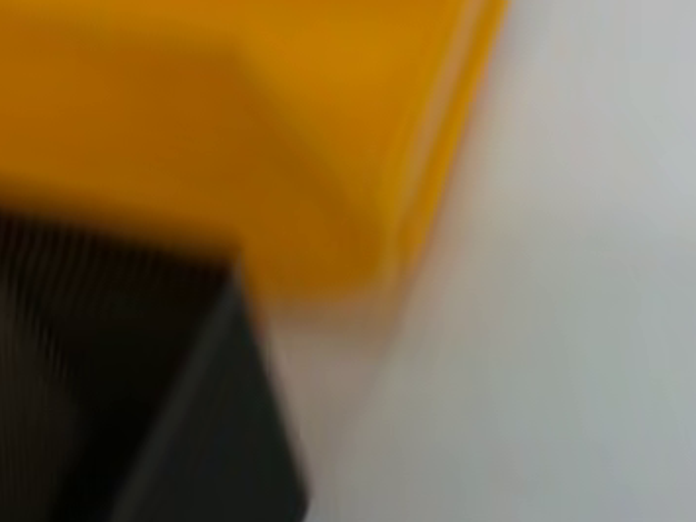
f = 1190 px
<question>Compared with point (600, 328), is point (20, 342) farther from the camera?</question>
<answer>no</answer>
<question>So how far away from us is point (453, 240) in this picture, in centimeters?</question>
<answer>The depth is 35.9 centimeters.</answer>
<question>What's the z-distance of point (248, 79) from the camera, in centimeters?</question>
<answer>27.5 centimeters, roughly.</answer>
<question>Point (365, 124) — depth, in centimeters?</question>
<answer>Depth: 38.3 centimeters.</answer>
<question>What is the depth value of point (365, 428), in centimeters?</question>
<answer>Somewhere near 32.7 centimeters.</answer>
<question>Are the camera and point (387, 210) separated by more than 70 centimeters?</question>
<answer>no</answer>
